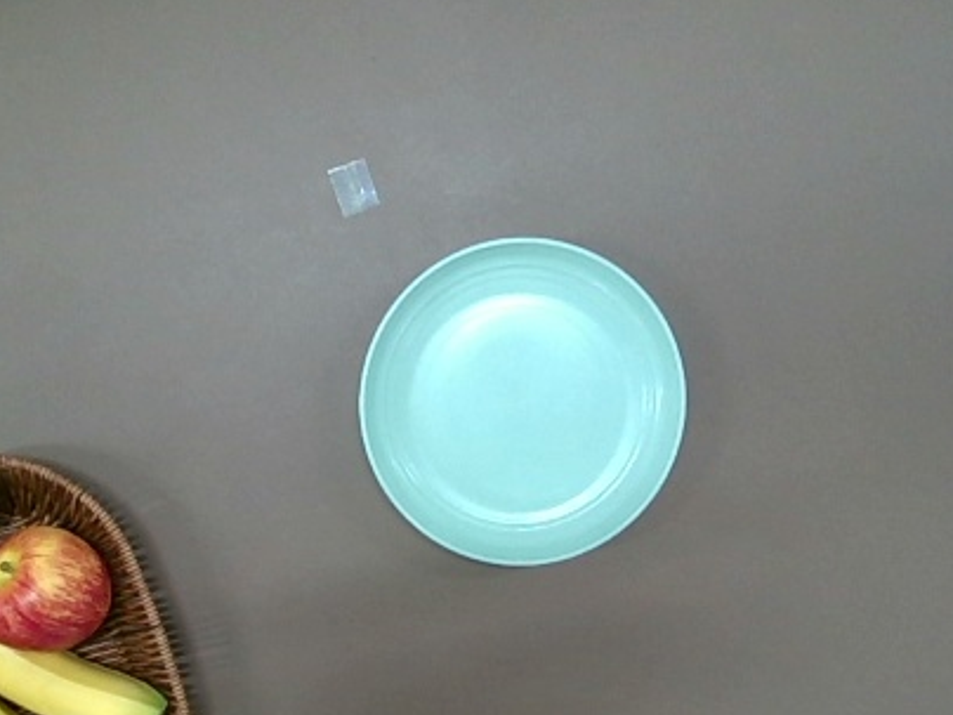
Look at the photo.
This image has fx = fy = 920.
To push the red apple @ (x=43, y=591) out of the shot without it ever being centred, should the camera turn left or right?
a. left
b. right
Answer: b
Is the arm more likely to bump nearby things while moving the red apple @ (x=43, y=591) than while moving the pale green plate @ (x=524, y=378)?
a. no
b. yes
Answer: a
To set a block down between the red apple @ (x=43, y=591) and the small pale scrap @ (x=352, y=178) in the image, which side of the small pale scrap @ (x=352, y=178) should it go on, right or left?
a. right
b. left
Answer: b
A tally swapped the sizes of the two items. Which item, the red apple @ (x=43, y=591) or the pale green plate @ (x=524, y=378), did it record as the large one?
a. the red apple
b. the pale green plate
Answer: a
